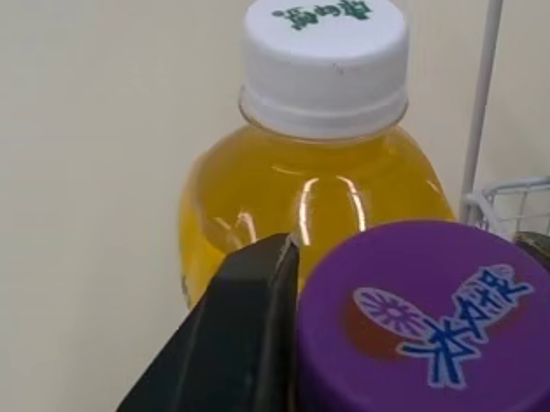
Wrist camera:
1. Between the point at x=338, y=333 and the point at x=119, y=314, what's closest to the camera?
the point at x=338, y=333
2. Between the purple cap @ x=433, y=340 and the point at x=426, y=202, what's closest to the camera?
the purple cap @ x=433, y=340
3. Between the point at x=487, y=349 and the point at x=277, y=220, what's closest to the camera?
the point at x=487, y=349
4. What's the distance between the point at x=426, y=202 and the purple cap @ x=433, y=340? No need to be exact. Spell it out.
sixty-three millimetres
5. I'm wondering how far the point at x=338, y=333 is from the point at x=277, y=220. No need to be exact. Spell it out.
fifty-six millimetres
